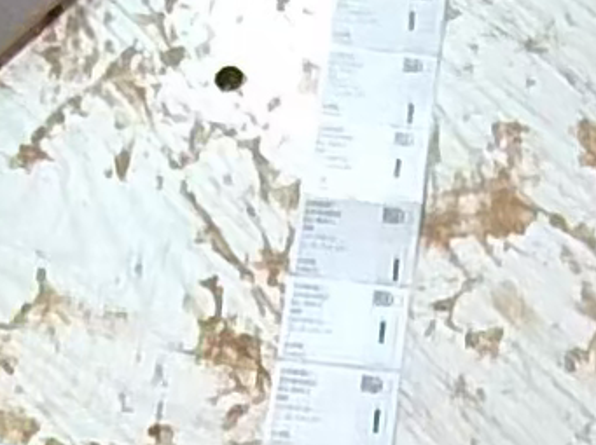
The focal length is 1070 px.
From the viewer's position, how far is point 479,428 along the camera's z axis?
1.668ft

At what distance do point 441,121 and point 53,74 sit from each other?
0.21 metres

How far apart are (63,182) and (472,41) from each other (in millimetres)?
227

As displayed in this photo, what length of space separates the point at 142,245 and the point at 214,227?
37mm

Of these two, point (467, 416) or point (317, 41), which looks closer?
point (467, 416)

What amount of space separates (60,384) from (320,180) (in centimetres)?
16.1

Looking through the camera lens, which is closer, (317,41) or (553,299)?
(553,299)

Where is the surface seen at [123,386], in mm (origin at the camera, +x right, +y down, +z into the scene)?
(-84, 79, 537)

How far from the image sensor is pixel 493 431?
507 mm

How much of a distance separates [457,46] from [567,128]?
0.07 m

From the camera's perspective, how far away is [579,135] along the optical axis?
543mm

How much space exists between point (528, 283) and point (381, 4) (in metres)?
0.17

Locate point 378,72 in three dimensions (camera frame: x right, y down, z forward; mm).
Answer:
(42, -80, 564)

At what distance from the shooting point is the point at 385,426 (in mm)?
514

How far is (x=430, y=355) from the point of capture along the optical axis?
1.711 feet

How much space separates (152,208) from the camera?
0.56 metres

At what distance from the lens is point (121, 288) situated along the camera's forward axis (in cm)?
55.2

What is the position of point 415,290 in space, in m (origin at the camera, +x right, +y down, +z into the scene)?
(0.058, 0.034, 0.530)

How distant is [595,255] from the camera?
1.723 ft

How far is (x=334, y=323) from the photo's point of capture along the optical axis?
20.94 inches
